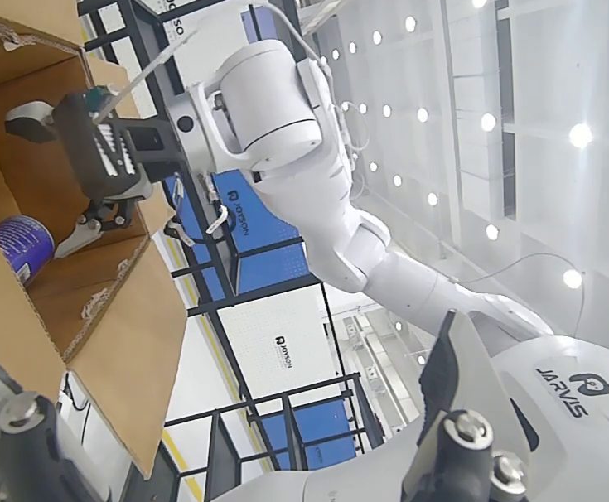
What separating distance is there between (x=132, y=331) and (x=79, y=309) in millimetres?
57

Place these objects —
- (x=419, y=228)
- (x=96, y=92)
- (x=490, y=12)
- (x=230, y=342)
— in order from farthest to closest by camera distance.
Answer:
(x=419, y=228) → (x=490, y=12) → (x=230, y=342) → (x=96, y=92)

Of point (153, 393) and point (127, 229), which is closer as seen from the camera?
point (153, 393)

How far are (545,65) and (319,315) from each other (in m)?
3.960

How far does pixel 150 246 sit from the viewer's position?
488 mm

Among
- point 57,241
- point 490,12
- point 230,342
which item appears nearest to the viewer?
point 57,241

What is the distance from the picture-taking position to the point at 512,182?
5667mm

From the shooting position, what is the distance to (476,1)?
520.9cm

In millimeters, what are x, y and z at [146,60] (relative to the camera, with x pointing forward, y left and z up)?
(894, 354, 428)

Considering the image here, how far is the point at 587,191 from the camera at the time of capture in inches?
193.19

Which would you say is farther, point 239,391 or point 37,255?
point 239,391

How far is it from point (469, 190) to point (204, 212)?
5.750m

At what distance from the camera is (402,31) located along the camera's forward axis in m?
6.154

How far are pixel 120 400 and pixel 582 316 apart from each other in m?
6.158

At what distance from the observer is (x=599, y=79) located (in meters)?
4.537

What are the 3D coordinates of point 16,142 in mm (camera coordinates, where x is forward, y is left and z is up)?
(457, 352, 137)

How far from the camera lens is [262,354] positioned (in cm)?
357.5

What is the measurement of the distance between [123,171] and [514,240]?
6336 mm

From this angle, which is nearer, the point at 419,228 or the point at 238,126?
the point at 238,126

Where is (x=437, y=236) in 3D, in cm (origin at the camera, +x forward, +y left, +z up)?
(675.1, -213.6, 21.9)

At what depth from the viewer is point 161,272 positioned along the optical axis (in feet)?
1.636

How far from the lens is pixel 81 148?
0.256 m

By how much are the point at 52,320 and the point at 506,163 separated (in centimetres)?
616.7
